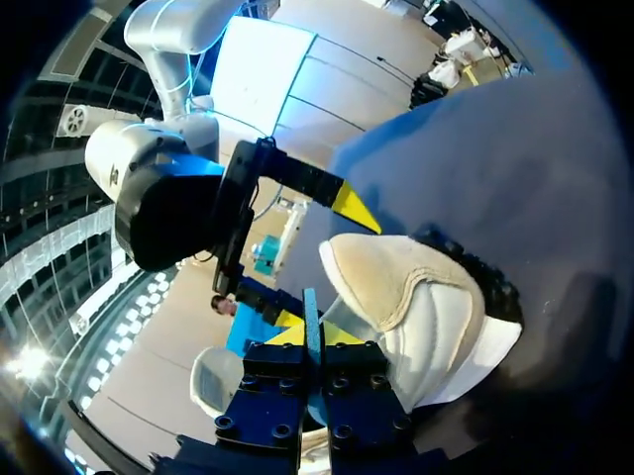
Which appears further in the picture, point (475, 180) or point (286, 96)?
point (286, 96)

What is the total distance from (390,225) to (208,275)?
2885 millimetres

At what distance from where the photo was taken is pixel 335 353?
0.08 metres

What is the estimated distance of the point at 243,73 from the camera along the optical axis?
1145 mm

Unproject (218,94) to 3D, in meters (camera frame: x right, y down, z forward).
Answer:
(-0.787, -1.201, 1.251)

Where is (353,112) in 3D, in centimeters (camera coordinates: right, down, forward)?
(37.8, -130.6, 178.9)

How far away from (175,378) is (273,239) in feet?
5.89

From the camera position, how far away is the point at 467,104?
169 millimetres

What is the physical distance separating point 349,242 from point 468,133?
21.5 centimetres

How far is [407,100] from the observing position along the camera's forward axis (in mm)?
1715

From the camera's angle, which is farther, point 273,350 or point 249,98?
point 249,98

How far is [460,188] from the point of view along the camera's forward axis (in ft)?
0.55

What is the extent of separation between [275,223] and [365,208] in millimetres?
2288

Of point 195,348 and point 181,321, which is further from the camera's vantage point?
point 181,321

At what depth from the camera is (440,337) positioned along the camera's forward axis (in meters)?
0.07

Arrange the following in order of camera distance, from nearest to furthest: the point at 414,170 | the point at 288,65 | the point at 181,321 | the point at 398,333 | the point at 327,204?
the point at 398,333 < the point at 327,204 < the point at 414,170 < the point at 288,65 < the point at 181,321

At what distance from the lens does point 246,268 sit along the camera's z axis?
2.56 meters

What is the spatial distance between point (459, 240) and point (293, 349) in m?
0.16

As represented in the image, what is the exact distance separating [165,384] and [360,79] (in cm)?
355.3

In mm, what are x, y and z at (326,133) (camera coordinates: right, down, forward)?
(110, -1093, 1892)

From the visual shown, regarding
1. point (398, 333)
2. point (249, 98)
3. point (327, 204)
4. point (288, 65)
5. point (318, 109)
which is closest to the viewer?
point (398, 333)

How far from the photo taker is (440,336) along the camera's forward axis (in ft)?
0.23

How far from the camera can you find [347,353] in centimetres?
7.6
